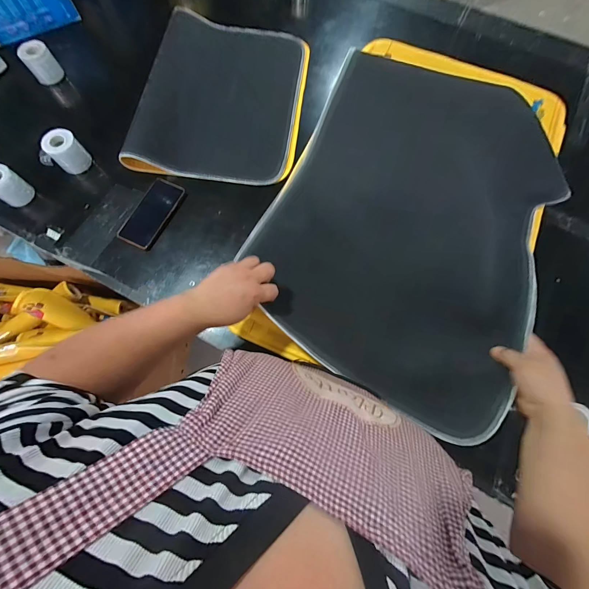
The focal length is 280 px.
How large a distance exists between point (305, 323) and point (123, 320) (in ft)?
1.038

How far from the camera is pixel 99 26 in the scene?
0.915m

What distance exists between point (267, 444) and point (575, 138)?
105.1cm

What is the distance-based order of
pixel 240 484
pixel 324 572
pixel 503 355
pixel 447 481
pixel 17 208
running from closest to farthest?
pixel 324 572, pixel 240 484, pixel 447 481, pixel 503 355, pixel 17 208

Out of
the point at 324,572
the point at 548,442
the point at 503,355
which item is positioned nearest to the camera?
the point at 324,572

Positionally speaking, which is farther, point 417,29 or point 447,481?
point 417,29

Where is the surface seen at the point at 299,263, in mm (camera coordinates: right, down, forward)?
(10, -61, 560)

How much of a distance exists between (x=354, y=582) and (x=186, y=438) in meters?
0.132

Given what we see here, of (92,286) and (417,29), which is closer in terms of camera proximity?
(417,29)

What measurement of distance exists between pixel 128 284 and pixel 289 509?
56.1 cm

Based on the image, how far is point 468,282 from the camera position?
495 millimetres

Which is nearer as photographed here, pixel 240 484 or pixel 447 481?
pixel 240 484

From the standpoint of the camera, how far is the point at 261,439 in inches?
8.66

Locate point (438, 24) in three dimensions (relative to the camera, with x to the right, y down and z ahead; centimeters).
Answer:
(43.3, -81.3, 85.9)

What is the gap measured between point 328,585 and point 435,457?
6.78 inches

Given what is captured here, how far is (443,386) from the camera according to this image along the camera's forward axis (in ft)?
1.573

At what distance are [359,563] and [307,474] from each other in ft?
0.182

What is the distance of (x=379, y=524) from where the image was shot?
19.6cm

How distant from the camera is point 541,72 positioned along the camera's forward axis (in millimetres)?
803

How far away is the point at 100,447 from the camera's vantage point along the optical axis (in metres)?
0.186

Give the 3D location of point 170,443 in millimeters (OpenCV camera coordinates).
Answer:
(-83, 100, 191)

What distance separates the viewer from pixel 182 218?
641 millimetres

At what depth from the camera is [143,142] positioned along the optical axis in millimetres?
650
